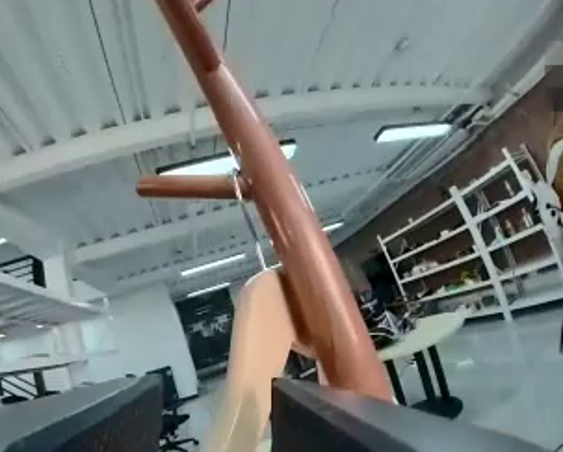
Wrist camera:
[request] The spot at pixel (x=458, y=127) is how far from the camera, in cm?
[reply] 353.9 centimetres
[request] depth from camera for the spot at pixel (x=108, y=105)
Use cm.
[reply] 154.4 centimetres
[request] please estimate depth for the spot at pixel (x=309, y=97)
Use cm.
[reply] 231.9 centimetres
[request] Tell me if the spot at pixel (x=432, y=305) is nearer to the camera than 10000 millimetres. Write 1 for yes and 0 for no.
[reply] 1
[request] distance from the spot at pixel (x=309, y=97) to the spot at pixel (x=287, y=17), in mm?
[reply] 787 millimetres
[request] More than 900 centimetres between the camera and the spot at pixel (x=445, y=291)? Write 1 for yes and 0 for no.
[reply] 0
